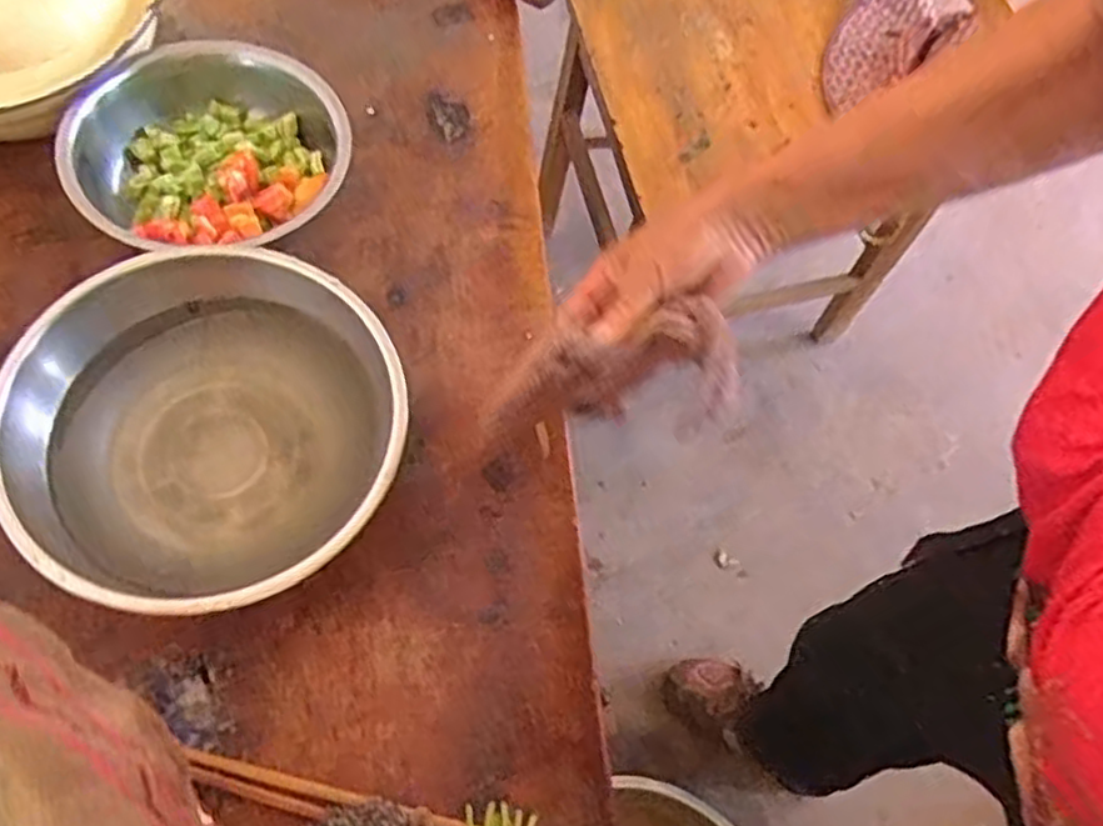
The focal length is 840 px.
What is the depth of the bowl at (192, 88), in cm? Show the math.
Edge pixels: (53, 145), (352, 145)
Real size ≈ 21.5 cm
Apparent size = 352 - 53 = 299 px
Depth = focal length * real size / apparent size = 840 * 21.5 / 299 = 60.4 cm
